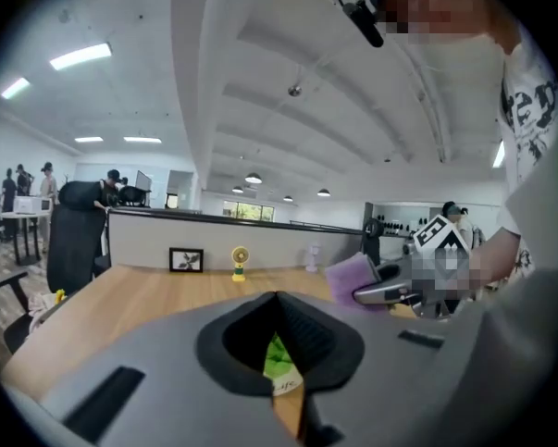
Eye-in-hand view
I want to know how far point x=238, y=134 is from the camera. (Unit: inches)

Depth: 146.2 inches.

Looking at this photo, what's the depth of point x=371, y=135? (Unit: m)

The depth is 3.148 meters.

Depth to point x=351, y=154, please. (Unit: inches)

The camera is 168.1 inches from point x=351, y=154.

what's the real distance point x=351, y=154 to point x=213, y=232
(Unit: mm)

It comes to 5228 millimeters.

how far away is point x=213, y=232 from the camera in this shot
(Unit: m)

About 0.618 meters from the camera.

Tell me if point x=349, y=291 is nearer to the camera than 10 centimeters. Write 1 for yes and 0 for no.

0

